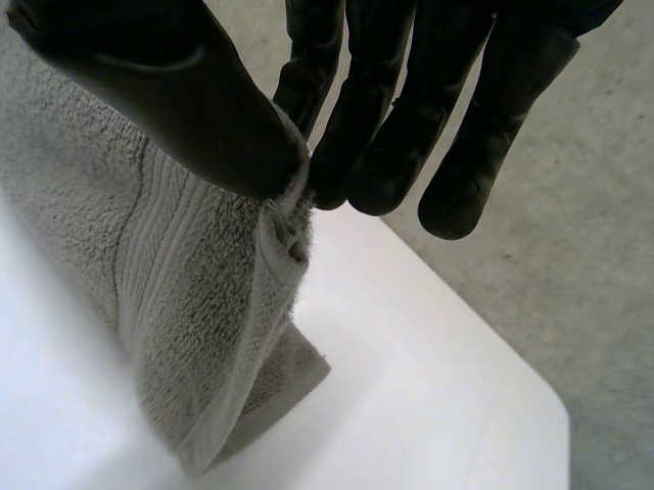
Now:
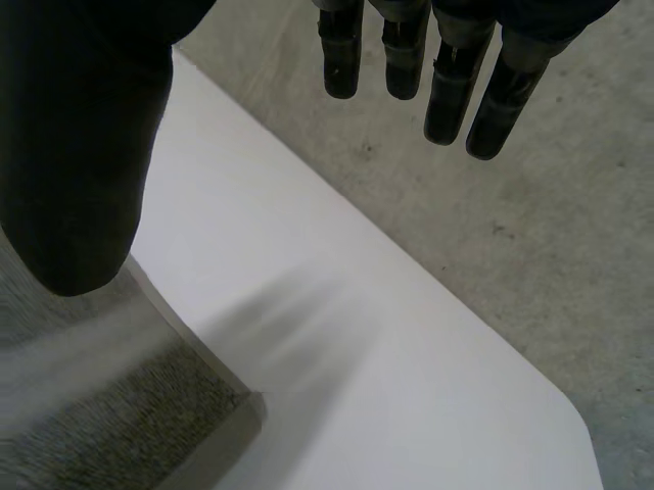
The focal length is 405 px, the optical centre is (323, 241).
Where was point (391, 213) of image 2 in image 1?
[423, 239]
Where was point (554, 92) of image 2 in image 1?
[552, 156]
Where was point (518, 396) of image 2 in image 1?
[511, 386]
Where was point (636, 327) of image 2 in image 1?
[611, 340]
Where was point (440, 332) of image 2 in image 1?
[454, 333]
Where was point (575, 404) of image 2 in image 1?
[563, 399]
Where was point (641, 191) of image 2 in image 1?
[617, 235]
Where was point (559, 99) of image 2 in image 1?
[556, 161]
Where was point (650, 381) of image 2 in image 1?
[622, 384]
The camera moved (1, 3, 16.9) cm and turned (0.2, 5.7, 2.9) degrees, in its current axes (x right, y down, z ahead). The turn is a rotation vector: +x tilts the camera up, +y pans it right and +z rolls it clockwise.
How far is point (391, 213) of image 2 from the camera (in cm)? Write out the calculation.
Match in image 1: (423, 239)
Lens distortion: small
Corrected for the turn = (423, 239) rotated by (-0.2, -5.7, -2.9) degrees = (381, 236)
Shift in y = 236 - 213 = 23 px
Pixels from centre = 236 - 241 = -5 px
Depth = (focal length · move down - pixels from centre · move ahead) / shift = (405 · 3 - (-5) · 16.9) / 23 = (1215 - (-84.5)) / 23 = 1299.5 / 23 = 56.5 cm
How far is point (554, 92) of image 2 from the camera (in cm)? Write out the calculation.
Match in image 1: (552, 156)
Lens distortion: small
Corrected for the turn = (552, 156) rotated by (-0.2, -5.7, -2.9) degrees = (497, 152)
Shift in y = 152 - 92 = 60 px
Pixels from centre = 152 - 241 = -89 px
Depth = (focal length · move down - pixels from centre · move ahead) / shift = (405 · 3 - (-89) · 16.9) / 60 = (1215 - (-1504.1)) / 60 = 2719.1 / 60 = 45.3 cm
